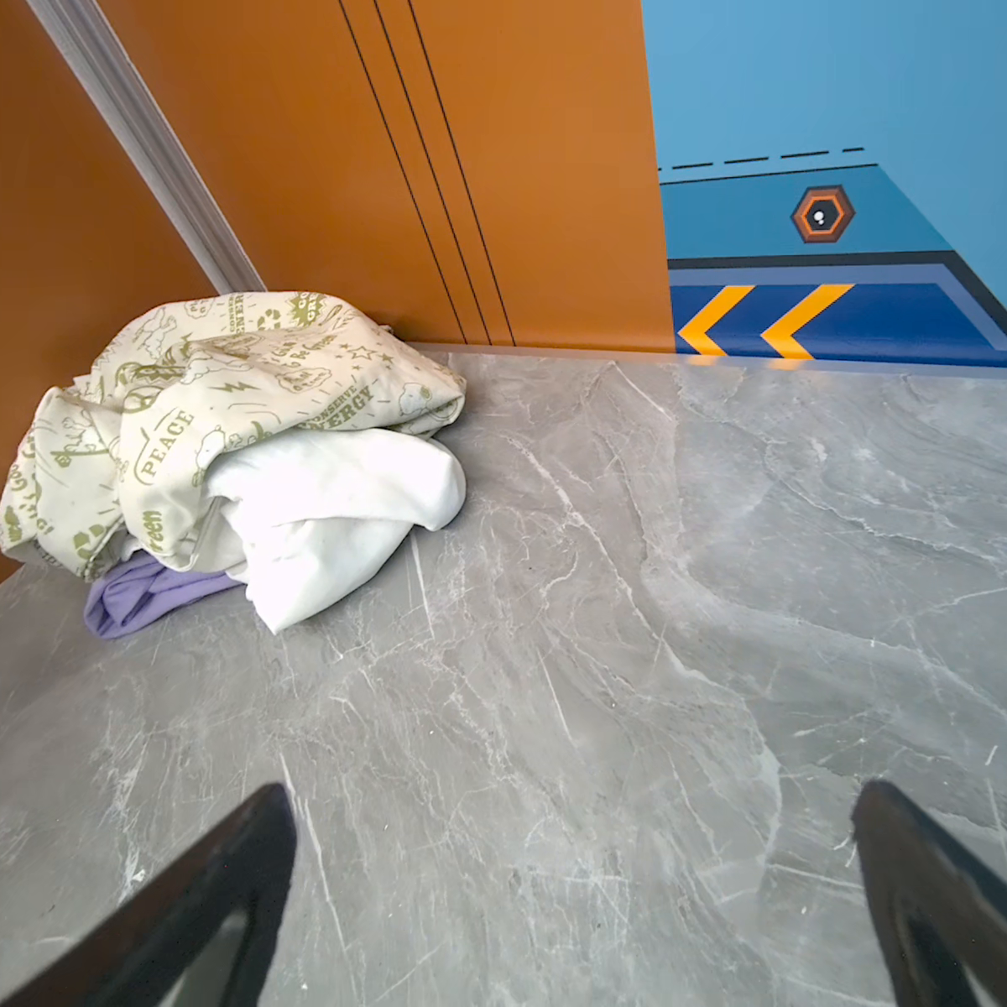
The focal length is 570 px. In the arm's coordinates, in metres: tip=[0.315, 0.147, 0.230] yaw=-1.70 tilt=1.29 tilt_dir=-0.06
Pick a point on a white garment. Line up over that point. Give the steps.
White garment: pixel (327, 513)
Where the gripper would land: (684, 1004)
Error right in the image ≈ -0.213 m
Error up in the image ≈ 0.257 m
Image right, in the arm's axes = (cos(yaw), sin(yaw)) = (cos(-1.70), sin(-1.70)) = (-0.129, -0.992)
Image up, in the arm's axes = (-sin(yaw), cos(yaw)) = (0.992, -0.129)
Move = error right · image right + error up · image up = -0.213 · (-0.129, -0.992) + 0.257 · (0.992, -0.129) = (0.282, 0.178) m
Target = tip + move = (0.315, 0.147) + (0.282, 0.178) = (0.597, 0.325) m
Distance to move = √(0.282² + 0.178²) = 0.333 m
Lined up before the move (within 0.02 m)? 0.333 ≥ 0.02, so no
